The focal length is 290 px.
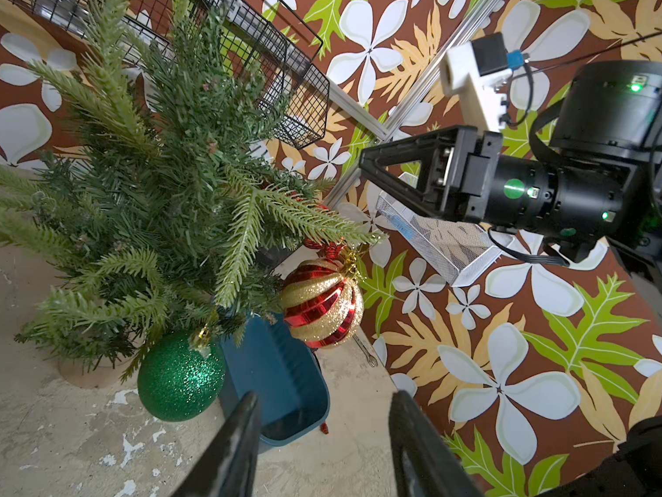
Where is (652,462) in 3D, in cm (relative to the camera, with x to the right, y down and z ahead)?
(32.5, 20.3, 30.7)

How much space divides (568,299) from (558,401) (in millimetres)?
191

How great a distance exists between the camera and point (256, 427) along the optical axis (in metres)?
0.090

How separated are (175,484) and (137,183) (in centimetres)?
32.1

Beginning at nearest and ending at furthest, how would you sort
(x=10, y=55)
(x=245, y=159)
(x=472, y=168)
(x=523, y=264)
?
(x=472, y=168) < (x=245, y=159) < (x=10, y=55) < (x=523, y=264)

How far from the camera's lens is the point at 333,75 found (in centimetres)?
66.2

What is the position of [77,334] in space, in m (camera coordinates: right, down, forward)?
(-0.165, 0.052, 0.190)

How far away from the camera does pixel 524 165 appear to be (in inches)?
9.24

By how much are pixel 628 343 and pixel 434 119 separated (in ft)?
2.027

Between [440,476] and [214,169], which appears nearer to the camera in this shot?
[440,476]

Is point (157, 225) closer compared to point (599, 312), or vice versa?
point (157, 225)

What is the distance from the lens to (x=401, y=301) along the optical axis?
2.732 feet

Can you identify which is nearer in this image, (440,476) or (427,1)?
(440,476)

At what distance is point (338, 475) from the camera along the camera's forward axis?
486 mm

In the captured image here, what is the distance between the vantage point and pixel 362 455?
21.38 inches

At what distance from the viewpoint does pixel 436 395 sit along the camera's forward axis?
75.5 cm

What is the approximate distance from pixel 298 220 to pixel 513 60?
217 mm

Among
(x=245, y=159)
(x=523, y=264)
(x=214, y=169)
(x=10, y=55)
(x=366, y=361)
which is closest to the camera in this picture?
(x=214, y=169)

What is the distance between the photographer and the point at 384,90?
2.551 ft

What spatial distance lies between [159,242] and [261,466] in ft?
1.148

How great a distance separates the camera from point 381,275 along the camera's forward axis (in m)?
0.882

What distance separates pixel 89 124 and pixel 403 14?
2.235 ft

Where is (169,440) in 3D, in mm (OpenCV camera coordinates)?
(-200, 221, 365)
